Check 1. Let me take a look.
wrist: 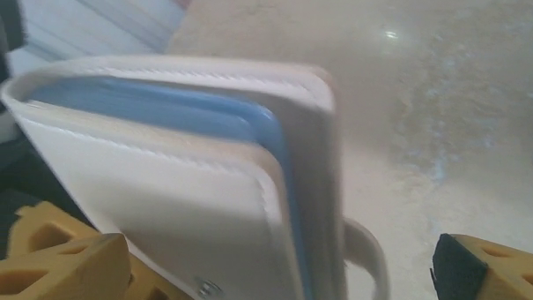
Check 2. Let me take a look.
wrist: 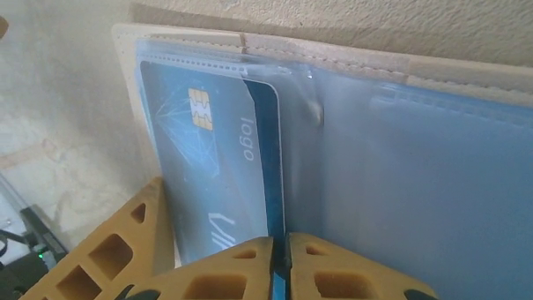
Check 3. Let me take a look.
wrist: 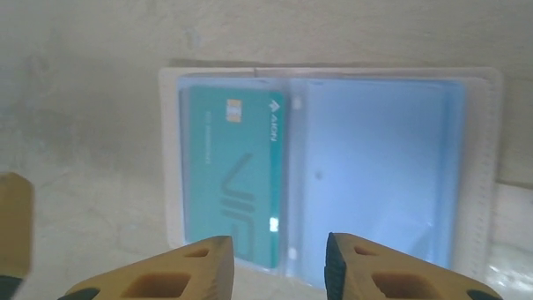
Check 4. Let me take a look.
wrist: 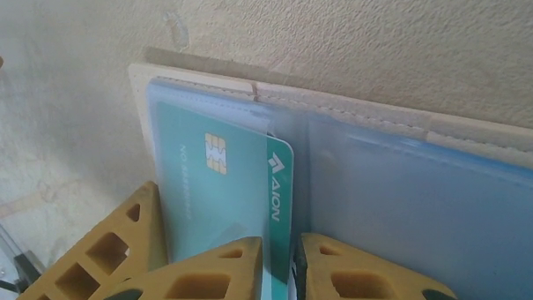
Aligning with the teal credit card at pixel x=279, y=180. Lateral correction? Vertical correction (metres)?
left 0.001 metres, up 0.020 metres

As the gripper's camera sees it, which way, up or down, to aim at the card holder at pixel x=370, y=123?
up

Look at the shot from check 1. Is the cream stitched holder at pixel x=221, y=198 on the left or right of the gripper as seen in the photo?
left

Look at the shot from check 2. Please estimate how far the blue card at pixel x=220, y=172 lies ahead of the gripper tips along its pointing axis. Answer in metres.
0.016 metres

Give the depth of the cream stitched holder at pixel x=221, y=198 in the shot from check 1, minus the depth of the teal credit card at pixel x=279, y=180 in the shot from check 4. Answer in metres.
-0.026 metres

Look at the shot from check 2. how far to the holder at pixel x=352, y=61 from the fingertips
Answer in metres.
0.053 metres

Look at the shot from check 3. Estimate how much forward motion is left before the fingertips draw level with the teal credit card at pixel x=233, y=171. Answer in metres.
0.079 metres

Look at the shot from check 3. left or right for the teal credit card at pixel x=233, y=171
left

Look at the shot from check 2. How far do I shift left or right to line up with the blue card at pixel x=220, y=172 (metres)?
left 0.018 metres

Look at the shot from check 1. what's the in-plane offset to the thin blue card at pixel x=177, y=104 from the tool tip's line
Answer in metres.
left 0.022 metres, up 0.044 metres

